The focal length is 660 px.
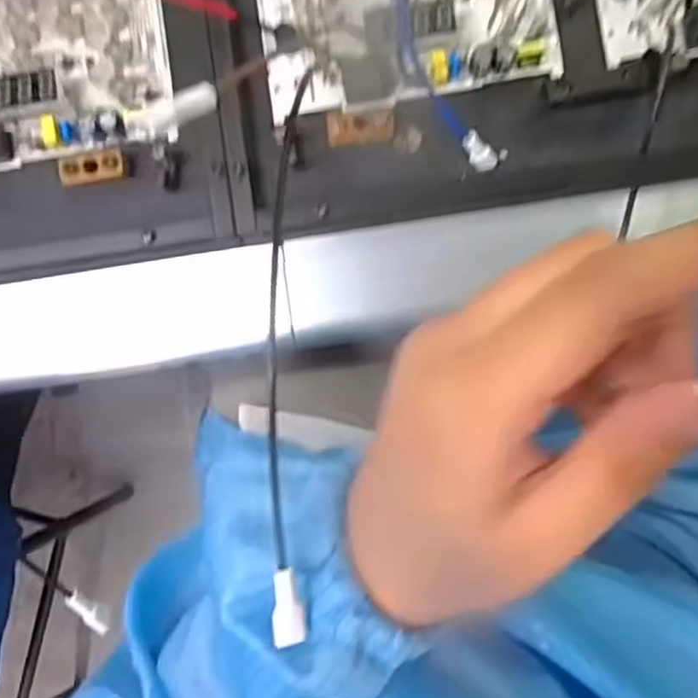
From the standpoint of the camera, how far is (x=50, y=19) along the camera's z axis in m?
0.316

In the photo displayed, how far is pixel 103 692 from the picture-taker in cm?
27.4

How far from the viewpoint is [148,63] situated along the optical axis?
1.036ft

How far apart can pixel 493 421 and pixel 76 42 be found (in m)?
0.291

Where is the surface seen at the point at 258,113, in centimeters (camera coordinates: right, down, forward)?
(-4.4, -11.3, 31.1)

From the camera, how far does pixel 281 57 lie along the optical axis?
0.311 metres

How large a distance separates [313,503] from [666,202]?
214 millimetres

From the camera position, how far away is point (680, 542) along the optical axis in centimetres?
44.5

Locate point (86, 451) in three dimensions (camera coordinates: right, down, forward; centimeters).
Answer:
(-44.2, 17.1, 111.3)

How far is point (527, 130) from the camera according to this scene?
312mm

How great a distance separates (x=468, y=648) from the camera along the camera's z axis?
0.250m

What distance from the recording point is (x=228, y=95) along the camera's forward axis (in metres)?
0.303

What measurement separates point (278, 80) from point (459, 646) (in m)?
0.259

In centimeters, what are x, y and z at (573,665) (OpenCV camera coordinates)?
(8.1, 11.4, 24.1)

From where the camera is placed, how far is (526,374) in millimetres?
140
